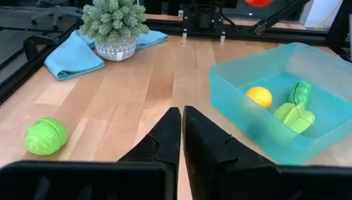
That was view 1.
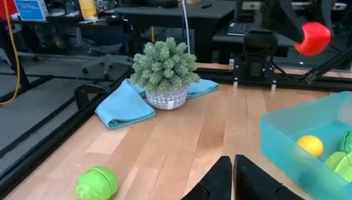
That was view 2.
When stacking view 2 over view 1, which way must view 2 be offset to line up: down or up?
up

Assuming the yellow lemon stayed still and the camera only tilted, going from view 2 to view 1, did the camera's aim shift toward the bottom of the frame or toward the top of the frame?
toward the bottom of the frame

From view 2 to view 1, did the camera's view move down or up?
down

